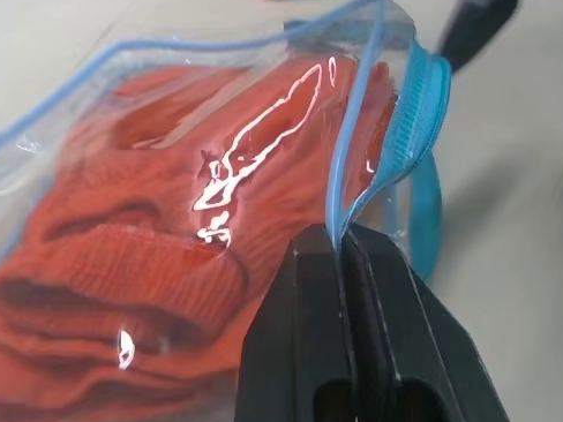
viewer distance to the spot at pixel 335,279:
73 millimetres
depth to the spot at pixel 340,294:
71 millimetres
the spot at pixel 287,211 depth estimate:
120 millimetres
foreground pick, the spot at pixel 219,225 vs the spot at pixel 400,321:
the spot at pixel 400,321
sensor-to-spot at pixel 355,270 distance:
75 millimetres
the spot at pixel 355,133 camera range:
117 millimetres
